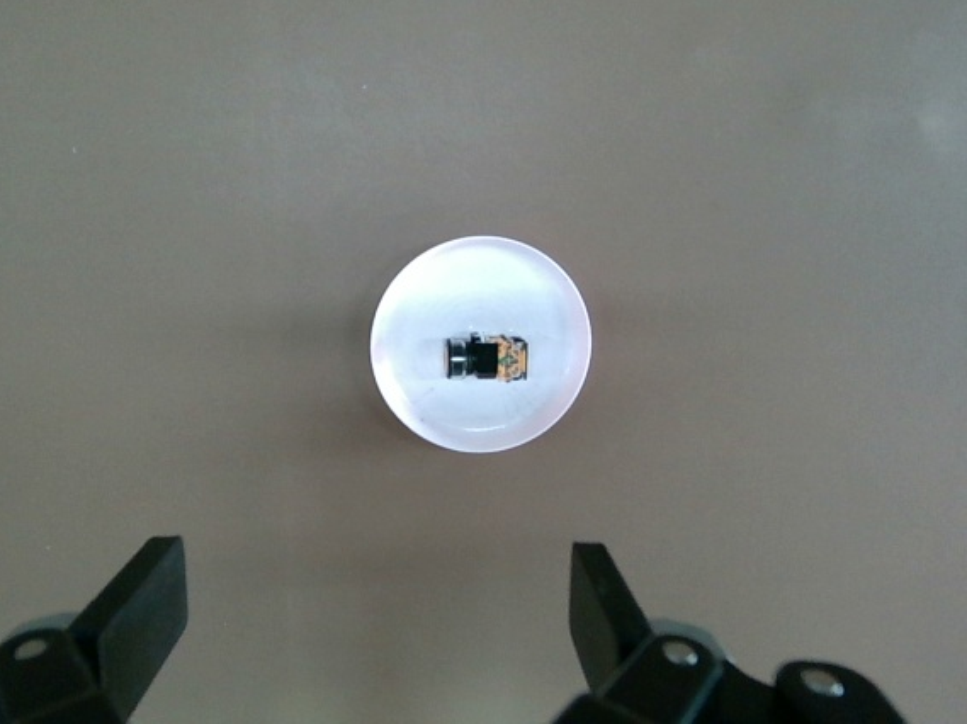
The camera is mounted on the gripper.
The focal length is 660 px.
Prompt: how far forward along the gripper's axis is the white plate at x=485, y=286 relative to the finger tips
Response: 400 mm

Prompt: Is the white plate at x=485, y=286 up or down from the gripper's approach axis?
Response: up

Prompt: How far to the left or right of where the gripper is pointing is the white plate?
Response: right 63 mm

